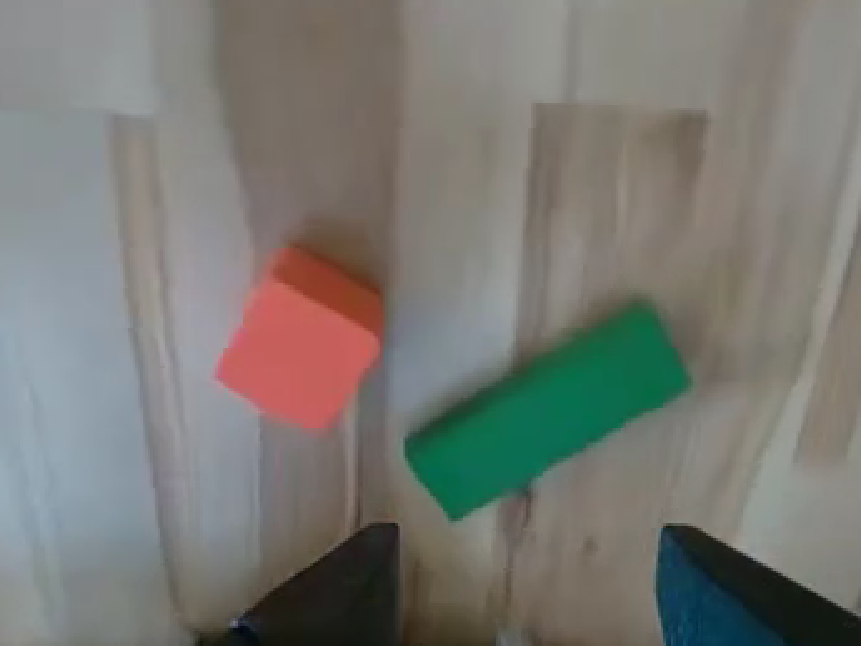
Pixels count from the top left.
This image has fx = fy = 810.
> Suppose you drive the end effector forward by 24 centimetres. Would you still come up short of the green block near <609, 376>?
No.
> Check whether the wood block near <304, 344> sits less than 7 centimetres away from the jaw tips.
No.
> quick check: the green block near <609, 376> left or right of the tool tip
Right.
